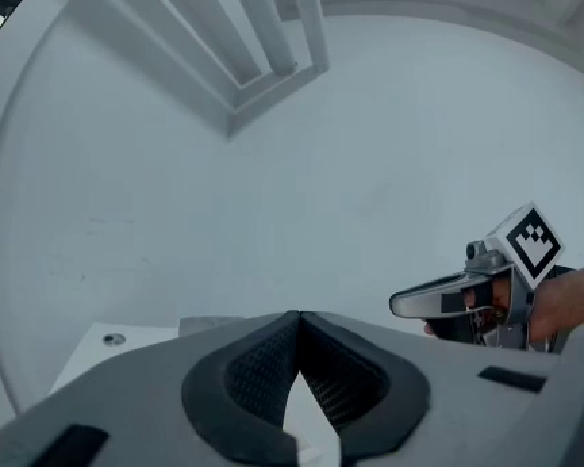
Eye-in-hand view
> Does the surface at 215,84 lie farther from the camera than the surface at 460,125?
yep
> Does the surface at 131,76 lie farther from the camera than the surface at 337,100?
nope
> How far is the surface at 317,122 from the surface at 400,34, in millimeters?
787 millimetres
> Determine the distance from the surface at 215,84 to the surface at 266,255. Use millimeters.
897 millimetres
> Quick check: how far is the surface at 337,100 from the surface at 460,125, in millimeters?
608 millimetres
